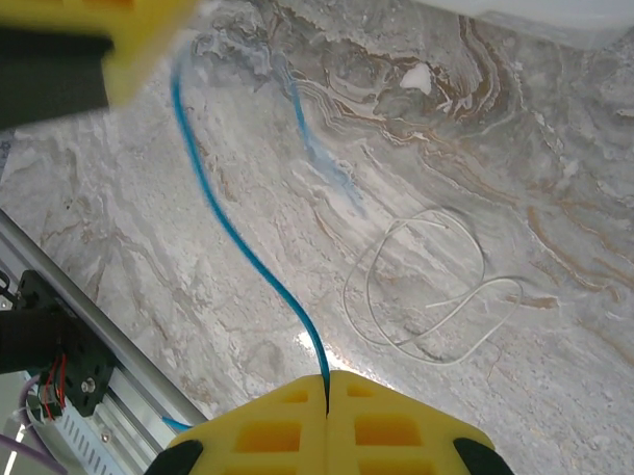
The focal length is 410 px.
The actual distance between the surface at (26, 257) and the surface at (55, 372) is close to 6.8 in.
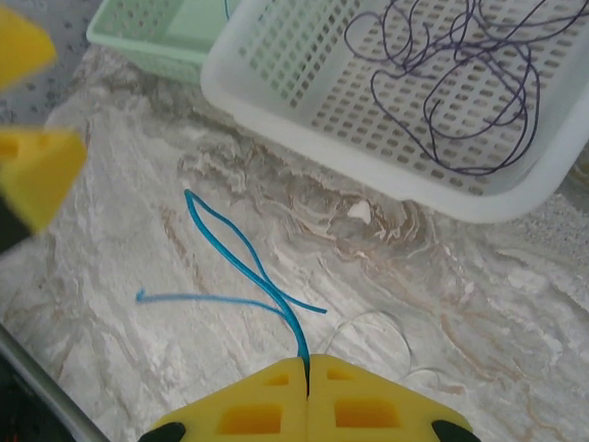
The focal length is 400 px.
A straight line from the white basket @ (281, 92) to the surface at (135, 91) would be 10.3 in long.
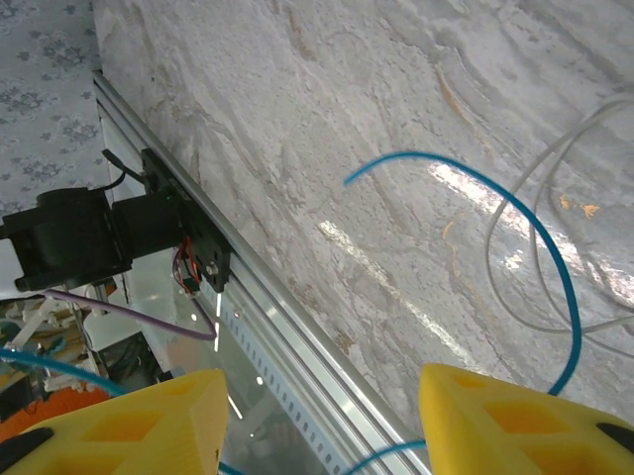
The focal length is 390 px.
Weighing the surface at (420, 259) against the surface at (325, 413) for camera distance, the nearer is the surface at (420, 259).
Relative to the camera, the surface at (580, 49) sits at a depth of 4.5 in.
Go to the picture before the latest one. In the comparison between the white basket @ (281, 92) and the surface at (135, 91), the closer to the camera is the white basket @ (281, 92).
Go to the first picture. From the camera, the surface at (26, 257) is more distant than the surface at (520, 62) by 11.0 in.
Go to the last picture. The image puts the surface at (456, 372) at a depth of 3.3 in.
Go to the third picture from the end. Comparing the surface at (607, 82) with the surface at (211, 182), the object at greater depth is the surface at (211, 182).
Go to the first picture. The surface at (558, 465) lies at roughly 7.7 in from the camera.
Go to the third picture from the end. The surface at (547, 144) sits 8.3 in from the camera.
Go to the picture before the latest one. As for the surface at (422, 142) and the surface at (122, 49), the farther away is the surface at (122, 49).
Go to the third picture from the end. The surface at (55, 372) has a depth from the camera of 16.2 in.
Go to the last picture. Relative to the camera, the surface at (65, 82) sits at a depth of 21.8 in.
